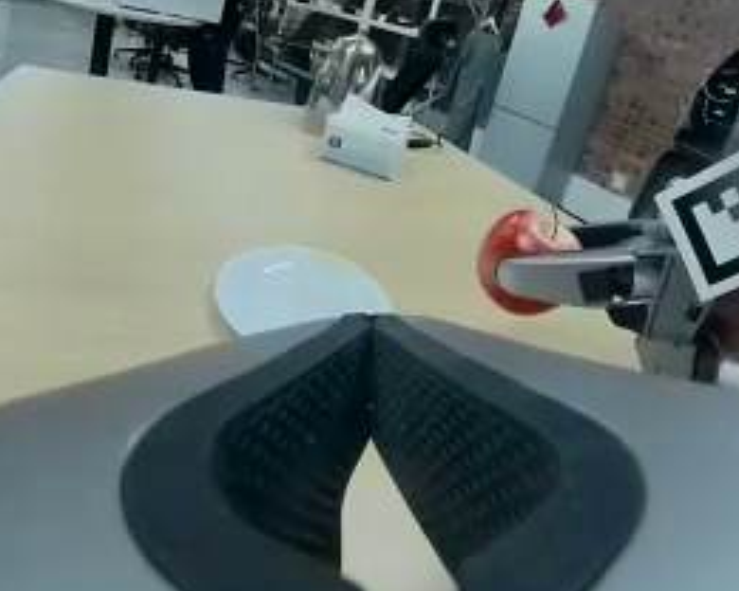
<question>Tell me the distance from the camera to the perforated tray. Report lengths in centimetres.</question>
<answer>I can't see the perforated tray here.</answer>
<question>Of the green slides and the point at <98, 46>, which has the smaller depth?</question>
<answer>I don't see the green slides anywhere in the frame.</answer>
